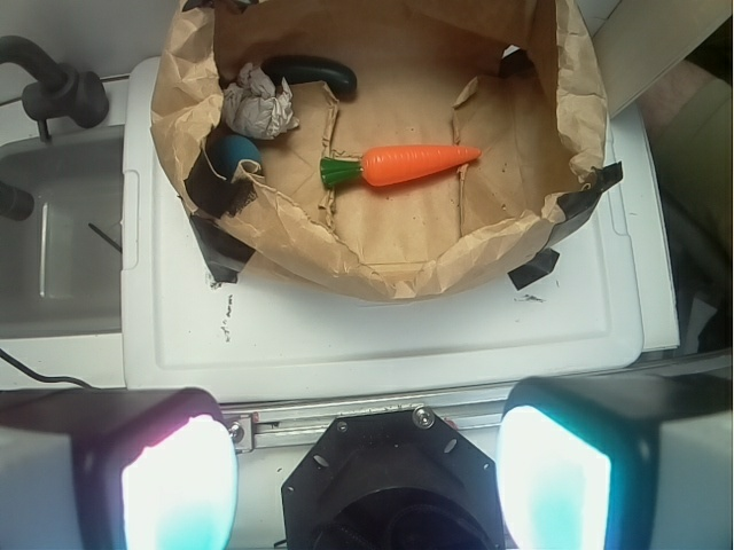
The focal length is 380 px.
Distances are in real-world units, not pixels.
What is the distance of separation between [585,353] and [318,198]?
0.797 feet

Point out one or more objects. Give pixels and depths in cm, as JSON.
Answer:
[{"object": "carrot", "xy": [411, 164], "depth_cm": 28.7}, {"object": "white tray", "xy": [377, 332], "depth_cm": 29.6}, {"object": "grey sink", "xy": [57, 228], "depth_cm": 31.8}]

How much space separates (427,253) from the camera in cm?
29.9

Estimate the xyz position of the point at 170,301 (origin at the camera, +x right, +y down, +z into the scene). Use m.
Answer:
(-0.144, 0.017, 0.302)

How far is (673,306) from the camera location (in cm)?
30.0

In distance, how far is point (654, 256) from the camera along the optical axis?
30.4 centimetres

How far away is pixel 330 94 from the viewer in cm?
30.3

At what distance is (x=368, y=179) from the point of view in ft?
0.945

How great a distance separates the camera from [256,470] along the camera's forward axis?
0.287 m

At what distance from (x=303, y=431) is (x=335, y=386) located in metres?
0.042

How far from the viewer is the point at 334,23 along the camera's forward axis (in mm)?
282

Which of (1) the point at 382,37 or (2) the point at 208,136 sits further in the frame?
(1) the point at 382,37

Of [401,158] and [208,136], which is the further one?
[401,158]

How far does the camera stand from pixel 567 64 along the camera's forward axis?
0.646 ft

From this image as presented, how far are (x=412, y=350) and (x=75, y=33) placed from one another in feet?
1.265

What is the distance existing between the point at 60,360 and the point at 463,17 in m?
0.413

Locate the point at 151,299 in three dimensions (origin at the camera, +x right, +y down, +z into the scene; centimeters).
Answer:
(-16.0, 1.6, 30.3)
